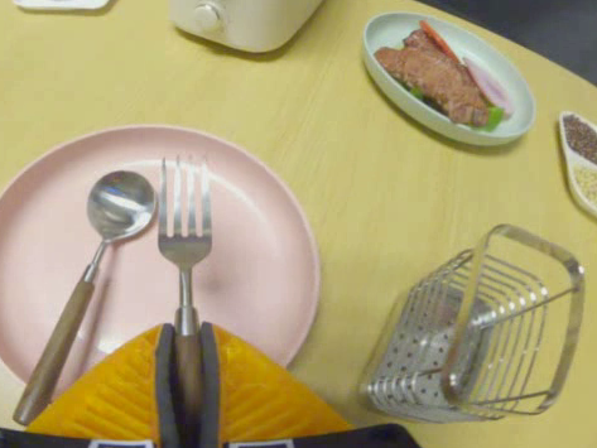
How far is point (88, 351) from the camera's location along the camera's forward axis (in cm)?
21.4

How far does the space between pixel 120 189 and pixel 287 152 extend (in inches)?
5.47

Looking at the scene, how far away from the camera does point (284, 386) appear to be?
0.11 metres

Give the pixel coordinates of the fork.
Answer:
(187, 234)

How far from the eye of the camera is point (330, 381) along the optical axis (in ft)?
0.82

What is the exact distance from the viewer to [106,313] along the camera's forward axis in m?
0.23

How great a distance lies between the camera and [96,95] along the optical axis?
0.32 m

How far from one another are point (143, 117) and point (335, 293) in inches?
8.77

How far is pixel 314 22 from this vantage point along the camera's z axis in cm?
43.4

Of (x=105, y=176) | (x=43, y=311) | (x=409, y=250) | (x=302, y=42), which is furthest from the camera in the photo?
(x=302, y=42)

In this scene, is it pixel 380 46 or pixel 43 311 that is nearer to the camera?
pixel 43 311

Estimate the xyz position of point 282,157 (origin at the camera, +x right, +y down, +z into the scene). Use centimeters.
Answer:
(-1.2, -6.1, 32.8)

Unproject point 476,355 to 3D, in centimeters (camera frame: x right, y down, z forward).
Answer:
(13.1, 10.8, 26.0)

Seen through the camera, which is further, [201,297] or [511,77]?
[511,77]

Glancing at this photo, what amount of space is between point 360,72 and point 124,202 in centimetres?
28.3

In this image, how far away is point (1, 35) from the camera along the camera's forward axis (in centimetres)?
33.5

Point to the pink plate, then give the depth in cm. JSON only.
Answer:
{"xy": [34, 254], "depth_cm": 22.9}

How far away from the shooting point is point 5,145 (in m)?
0.27
